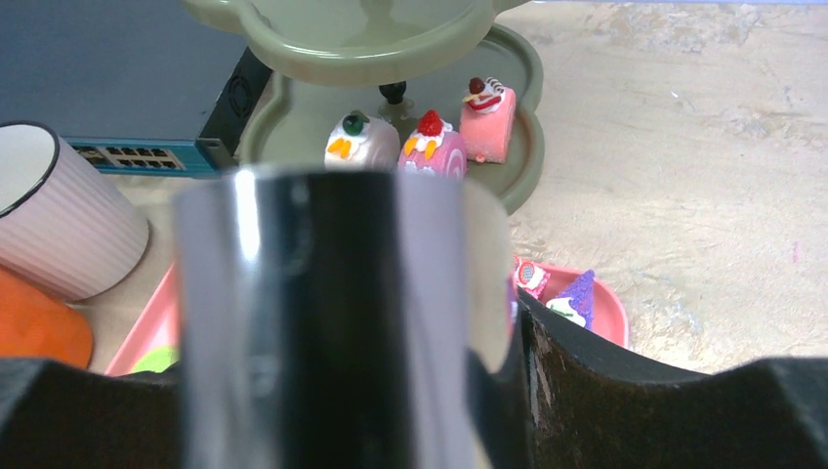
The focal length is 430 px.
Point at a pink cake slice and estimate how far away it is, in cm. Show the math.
Location: (484, 127)
Edge pixels: (460, 119), (511, 127)
Size in pixels = √((511 - 460)² + (127 - 119)²) = 52 px
Real size ≈ 3.8 cm
Distance = focal length × real size / size in pixels = 430 × 3.8 / 52 = 31.4 cm
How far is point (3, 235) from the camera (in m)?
0.235
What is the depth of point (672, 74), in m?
0.377
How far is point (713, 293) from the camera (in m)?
0.268
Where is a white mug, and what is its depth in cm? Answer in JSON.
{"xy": [73, 227], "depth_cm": 26.3}
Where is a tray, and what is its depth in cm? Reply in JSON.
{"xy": [291, 126], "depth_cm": 37.5}
